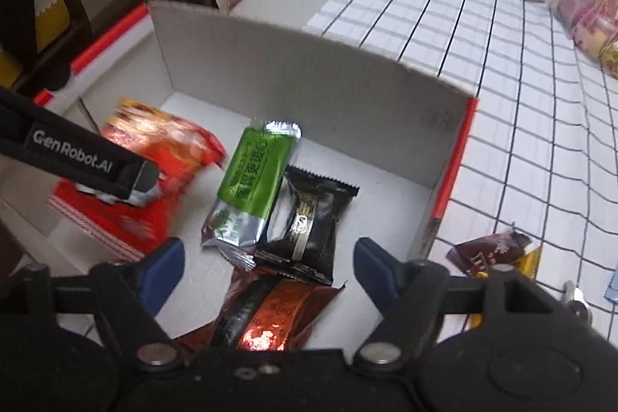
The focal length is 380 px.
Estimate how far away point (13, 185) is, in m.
0.24
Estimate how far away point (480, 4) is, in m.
0.46
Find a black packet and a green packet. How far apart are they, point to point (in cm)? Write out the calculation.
Black packet: at (302, 254), depth ≈ 24.3 cm
Green packet: at (234, 226), depth ≈ 25.3 cm
Difference across the image ≈ 4.8 cm
Depth difference = 25.3 - 24.3 = 1.0 cm
Straight-line distance = √(difference across the image² + depth difference²) = √(4.8² + 1.0²) = 4.9 cm
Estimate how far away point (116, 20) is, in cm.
190.8
